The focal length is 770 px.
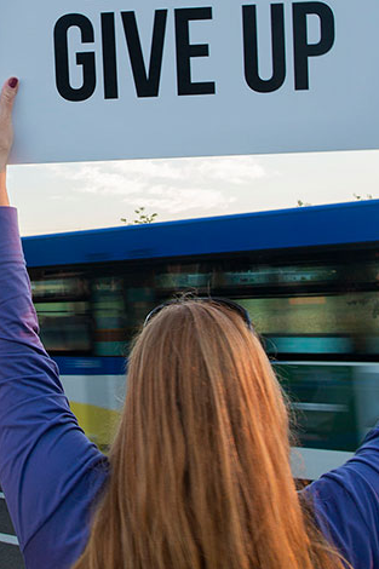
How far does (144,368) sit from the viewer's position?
40.2 inches

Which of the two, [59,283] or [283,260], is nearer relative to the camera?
[283,260]

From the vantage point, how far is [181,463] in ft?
3.16

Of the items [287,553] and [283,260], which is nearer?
[287,553]

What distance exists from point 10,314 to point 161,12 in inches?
25.5

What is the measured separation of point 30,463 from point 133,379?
0.18 m

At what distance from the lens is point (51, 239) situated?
879cm

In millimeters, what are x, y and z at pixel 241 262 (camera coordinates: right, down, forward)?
(507, -222, 7578)

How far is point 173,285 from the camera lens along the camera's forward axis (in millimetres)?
7971

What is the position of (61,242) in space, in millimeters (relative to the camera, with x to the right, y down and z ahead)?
(-1455, -474, 8723)

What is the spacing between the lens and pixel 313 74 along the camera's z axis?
142cm

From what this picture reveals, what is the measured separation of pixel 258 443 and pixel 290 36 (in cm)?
78

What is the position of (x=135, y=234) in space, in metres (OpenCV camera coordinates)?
(-0.58, -0.53, 8.18)

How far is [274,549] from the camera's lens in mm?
960

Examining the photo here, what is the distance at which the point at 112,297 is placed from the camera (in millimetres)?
8384

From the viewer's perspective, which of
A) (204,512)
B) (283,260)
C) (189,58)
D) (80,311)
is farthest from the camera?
(80,311)

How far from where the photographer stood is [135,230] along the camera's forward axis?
8.17 m

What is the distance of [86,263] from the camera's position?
28.0 ft

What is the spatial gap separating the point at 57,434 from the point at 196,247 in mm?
6743

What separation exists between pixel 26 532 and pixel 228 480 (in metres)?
0.28

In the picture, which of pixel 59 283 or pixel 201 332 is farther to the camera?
pixel 59 283

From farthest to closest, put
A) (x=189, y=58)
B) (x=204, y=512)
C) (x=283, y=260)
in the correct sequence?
1. (x=283, y=260)
2. (x=189, y=58)
3. (x=204, y=512)

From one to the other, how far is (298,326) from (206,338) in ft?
21.0
